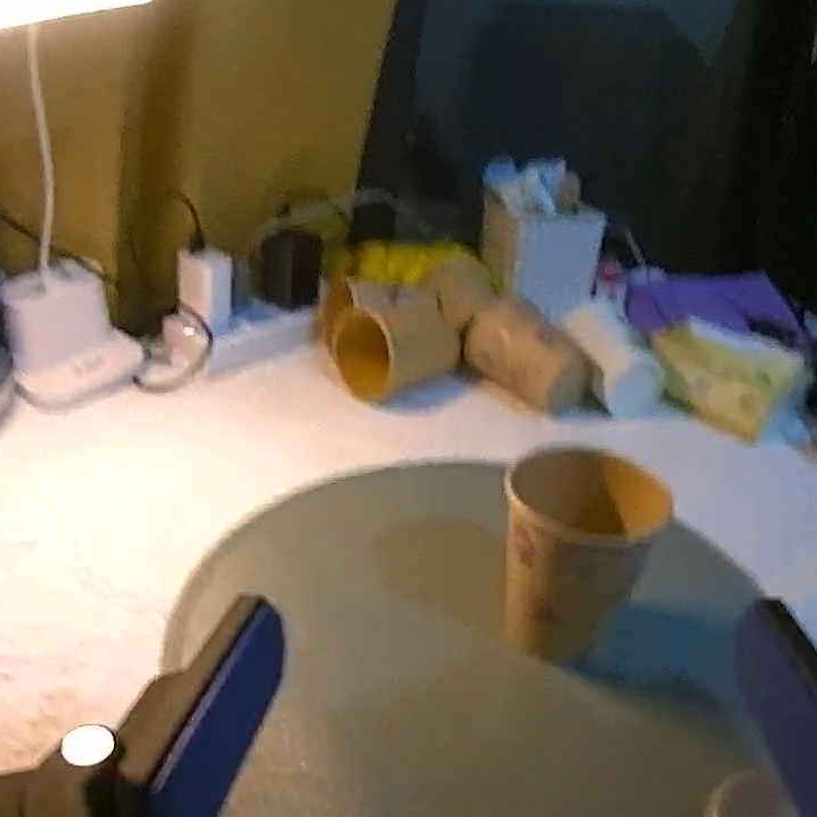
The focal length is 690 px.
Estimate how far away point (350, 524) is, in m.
0.38
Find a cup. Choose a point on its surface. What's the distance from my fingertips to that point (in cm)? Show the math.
Where the fingertips would meet: at (502, 611), depth ≈ 13.1 cm
Cup: at (580, 548), depth ≈ 26.4 cm
Forward = object depth − fingertip depth = 26.4 − 13.1 = 13.3 cm
Right of the fingertips ≈ 3.0 cm
Down from the fingertips ≈ 1.1 cm
Total distance = √(forward² + right² + down²) = √(13.3² + 3.0² + 1.1²) = 13.7 cm
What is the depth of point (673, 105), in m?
1.04
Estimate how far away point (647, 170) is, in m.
1.07
